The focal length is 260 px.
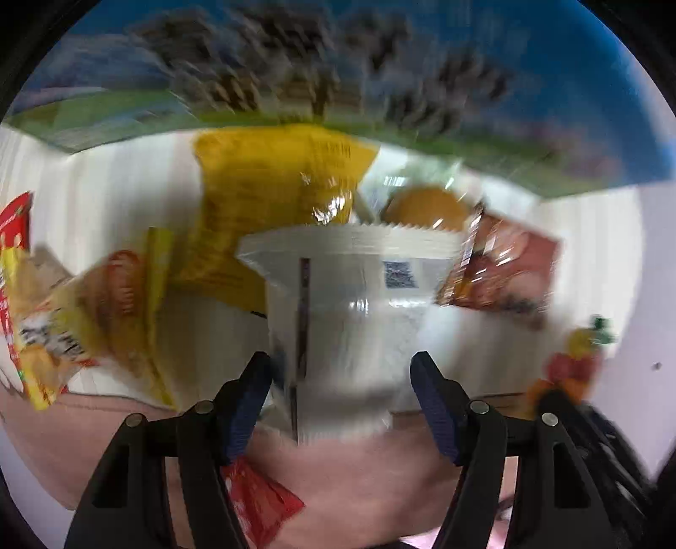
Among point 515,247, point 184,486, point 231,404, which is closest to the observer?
point 184,486

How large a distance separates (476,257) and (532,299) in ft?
0.183

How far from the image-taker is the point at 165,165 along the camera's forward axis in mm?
99

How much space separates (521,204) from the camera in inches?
5.16

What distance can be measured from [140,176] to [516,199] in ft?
0.714

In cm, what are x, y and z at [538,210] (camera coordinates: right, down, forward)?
(13.5, -5.3, 13.4)

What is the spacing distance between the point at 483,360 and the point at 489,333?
1.6 cm

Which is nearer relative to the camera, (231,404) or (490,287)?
(231,404)

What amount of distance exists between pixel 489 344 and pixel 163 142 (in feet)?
0.699

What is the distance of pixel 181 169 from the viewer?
0.335 ft

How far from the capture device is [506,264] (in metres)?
0.122

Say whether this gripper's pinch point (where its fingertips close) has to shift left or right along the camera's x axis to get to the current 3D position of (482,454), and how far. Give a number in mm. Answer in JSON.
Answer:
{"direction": "right", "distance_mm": 37}

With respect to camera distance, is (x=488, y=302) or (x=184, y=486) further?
(x=488, y=302)

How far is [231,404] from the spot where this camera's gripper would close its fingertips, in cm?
6.3

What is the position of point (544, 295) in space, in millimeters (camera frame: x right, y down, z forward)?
(134, 5, 131)

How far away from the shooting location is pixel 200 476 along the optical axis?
4.3 centimetres

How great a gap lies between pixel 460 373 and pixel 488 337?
0.086 ft

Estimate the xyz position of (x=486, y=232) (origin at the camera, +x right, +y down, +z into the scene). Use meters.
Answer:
(0.076, -0.029, 0.118)

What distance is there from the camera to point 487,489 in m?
0.039

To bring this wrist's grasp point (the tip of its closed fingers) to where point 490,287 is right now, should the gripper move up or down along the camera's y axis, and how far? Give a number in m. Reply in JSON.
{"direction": "up", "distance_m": 0.035}

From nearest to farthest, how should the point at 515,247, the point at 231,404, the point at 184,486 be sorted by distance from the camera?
the point at 184,486 < the point at 231,404 < the point at 515,247

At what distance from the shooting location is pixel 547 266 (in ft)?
0.420

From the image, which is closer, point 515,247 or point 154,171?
point 154,171

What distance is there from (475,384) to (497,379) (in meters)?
0.018

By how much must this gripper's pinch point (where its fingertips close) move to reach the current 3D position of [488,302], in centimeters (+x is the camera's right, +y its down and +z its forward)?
(8.1, -2.7, -0.5)

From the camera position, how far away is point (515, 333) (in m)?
0.133

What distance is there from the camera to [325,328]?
0.083 m
